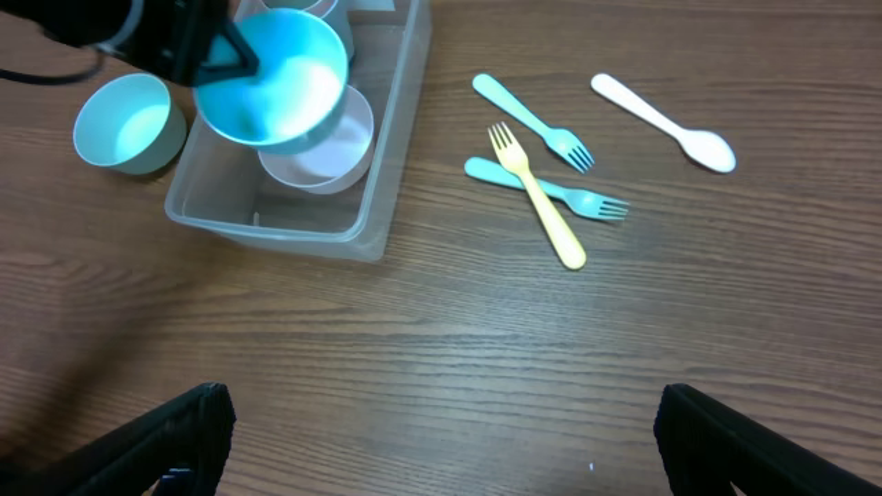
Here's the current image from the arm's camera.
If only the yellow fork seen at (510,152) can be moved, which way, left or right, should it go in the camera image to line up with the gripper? left
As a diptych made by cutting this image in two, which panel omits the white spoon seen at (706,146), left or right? left
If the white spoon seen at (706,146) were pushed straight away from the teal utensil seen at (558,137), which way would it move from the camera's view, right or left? right
